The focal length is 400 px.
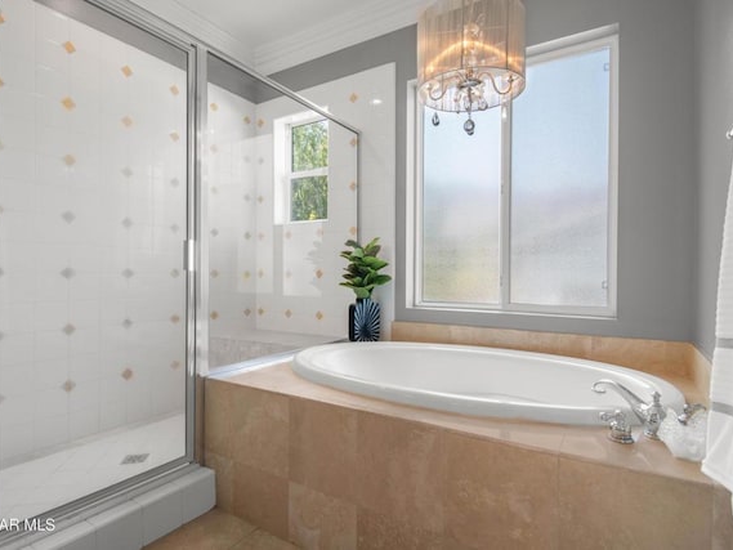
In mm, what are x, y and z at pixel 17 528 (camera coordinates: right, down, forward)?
(-1064, 775, 1249)

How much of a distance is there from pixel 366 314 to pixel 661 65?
209 centimetres

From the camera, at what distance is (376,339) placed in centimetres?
274

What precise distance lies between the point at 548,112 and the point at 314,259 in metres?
1.67

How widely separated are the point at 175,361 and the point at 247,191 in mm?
909

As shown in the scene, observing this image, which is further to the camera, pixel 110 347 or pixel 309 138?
pixel 309 138

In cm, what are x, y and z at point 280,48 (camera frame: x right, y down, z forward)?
(-69, -182, 323)

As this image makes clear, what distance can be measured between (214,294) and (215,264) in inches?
5.5

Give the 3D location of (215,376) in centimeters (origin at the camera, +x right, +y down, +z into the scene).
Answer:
(-67, 45, 181)

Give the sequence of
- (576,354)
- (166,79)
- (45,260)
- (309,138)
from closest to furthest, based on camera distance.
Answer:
(45,260) < (166,79) < (576,354) < (309,138)

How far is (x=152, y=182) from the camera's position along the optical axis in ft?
5.66

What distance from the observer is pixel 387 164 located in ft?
9.16

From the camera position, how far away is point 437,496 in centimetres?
119

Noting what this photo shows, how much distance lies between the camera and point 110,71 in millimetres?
1685

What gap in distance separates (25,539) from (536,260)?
98.8 inches

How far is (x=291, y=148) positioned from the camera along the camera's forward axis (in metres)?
2.48

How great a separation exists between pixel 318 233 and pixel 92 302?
53.0 inches

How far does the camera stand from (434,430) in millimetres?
1215

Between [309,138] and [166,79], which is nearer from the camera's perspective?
[166,79]

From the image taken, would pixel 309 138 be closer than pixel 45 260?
No

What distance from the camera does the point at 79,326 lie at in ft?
5.25

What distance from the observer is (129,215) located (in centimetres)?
167

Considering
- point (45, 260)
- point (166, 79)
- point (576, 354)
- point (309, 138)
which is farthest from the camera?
point (309, 138)
